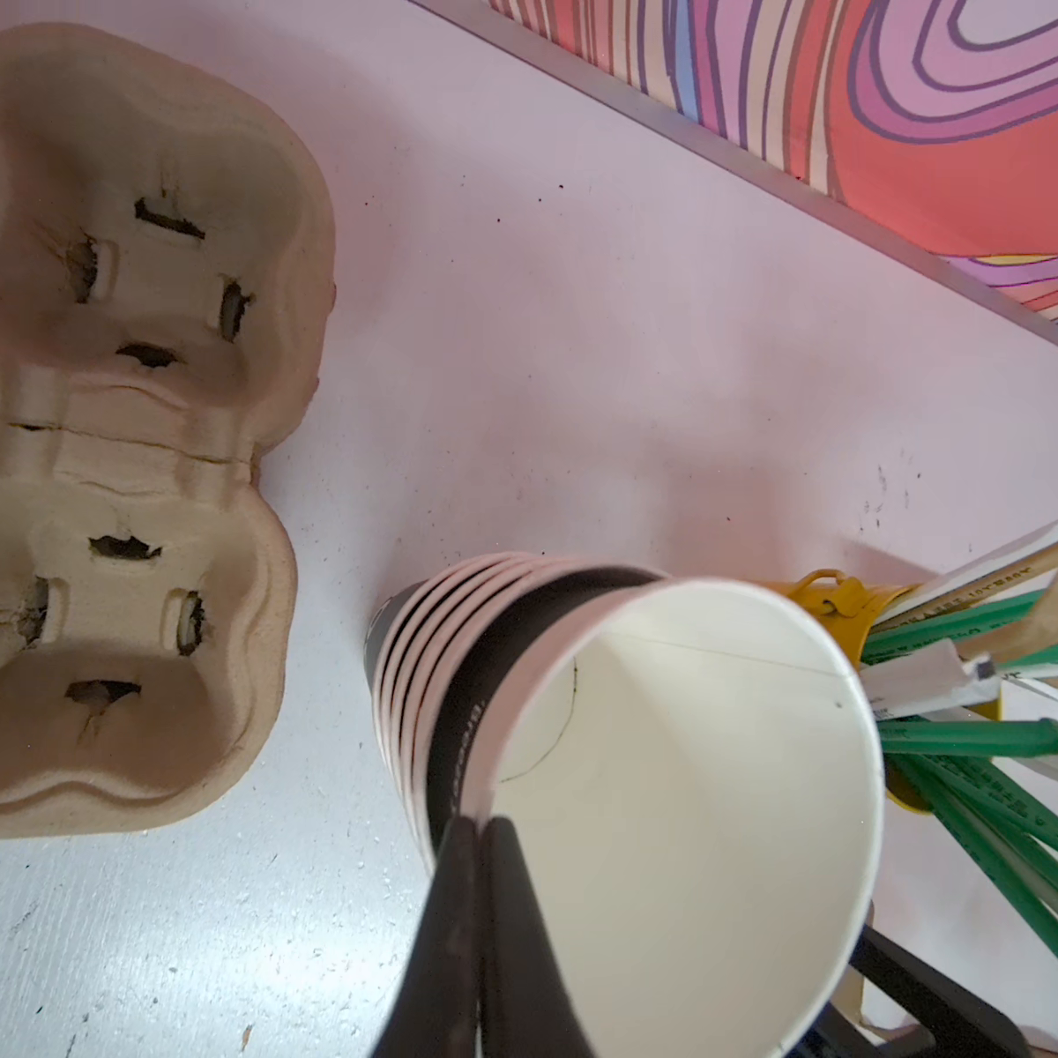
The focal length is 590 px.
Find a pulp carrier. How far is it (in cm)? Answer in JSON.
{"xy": [82, 441], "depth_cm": 16.9}
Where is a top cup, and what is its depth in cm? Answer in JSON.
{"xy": [677, 778], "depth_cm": 16.0}
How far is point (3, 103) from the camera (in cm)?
16.2
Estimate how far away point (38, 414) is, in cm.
17.4
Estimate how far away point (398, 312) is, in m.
0.31
